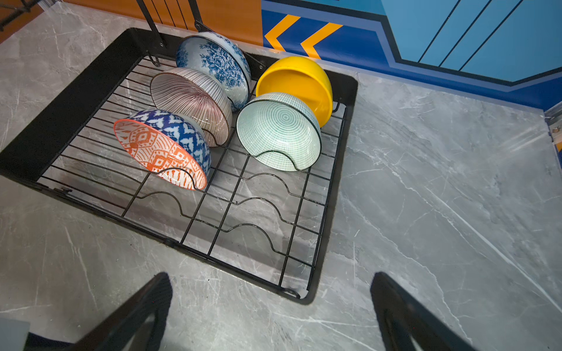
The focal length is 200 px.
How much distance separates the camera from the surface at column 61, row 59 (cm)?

42.3

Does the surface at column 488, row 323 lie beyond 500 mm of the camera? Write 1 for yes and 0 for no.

0

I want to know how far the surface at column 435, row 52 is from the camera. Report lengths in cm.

35.8

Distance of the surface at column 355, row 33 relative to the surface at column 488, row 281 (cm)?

41.0

